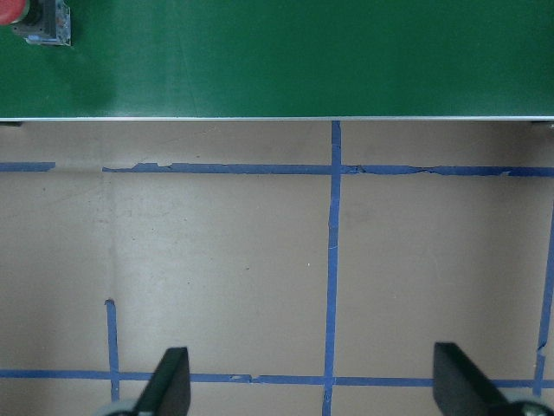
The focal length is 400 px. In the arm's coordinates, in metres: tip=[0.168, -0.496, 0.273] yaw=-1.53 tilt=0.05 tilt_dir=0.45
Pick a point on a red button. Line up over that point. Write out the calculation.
Red button: pixel (9, 17)
Where the gripper would land: (295, 244)
Error right in the image ~ -0.201 m
Error up in the image ~ 0.189 m
Image right, in the arm's axes = (cos(yaw), sin(yaw)) = (cos(-1.53), sin(-1.53)) = (0.041, -0.999)
Image up, in the arm's axes = (-sin(yaw), cos(yaw)) = (0.999, 0.041)
Move = error right * image right + error up * image up = -0.201 * (0.041, -0.999) + 0.189 * (0.999, 0.041) = (0.181, 0.209) m
Target = tip + move = (0.168, -0.496) + (0.181, 0.209) = (0.349, -0.287) m
Length of the move = sqrt(0.181**2 + 0.209**2) = 0.276 m
Lined up to begin with (within 0.02 m)? 0.276 >= 0.02, so no
